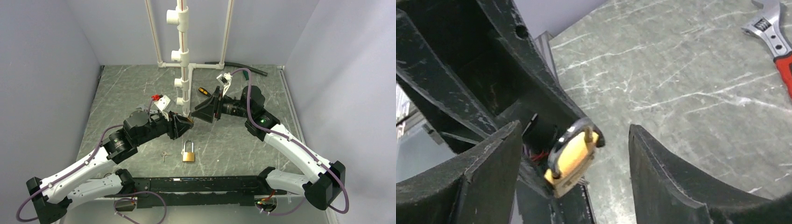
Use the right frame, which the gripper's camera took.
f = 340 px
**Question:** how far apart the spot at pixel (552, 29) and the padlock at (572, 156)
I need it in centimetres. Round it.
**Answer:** 65 cm.

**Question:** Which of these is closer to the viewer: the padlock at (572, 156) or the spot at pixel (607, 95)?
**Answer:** The padlock at (572, 156).

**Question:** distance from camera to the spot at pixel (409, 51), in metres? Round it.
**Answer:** 0.16 m.

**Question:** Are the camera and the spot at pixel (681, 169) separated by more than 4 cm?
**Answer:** Yes.

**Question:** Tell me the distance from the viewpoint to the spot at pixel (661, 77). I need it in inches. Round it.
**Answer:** 22 in.

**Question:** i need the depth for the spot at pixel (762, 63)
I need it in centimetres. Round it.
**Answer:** 48 cm.

